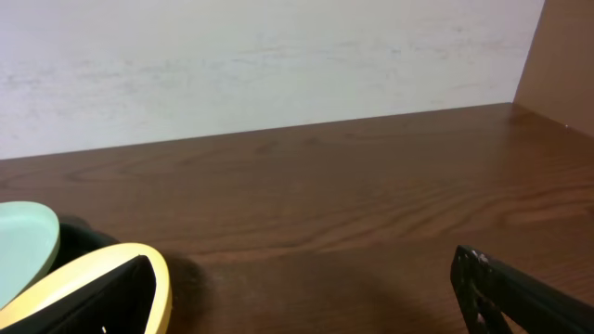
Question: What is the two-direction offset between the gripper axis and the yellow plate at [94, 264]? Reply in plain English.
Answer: Go 19.3 centimeters left and 13.4 centimeters down.

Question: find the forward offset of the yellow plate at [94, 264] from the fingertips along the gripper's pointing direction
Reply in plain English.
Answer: 14.8 centimeters forward.

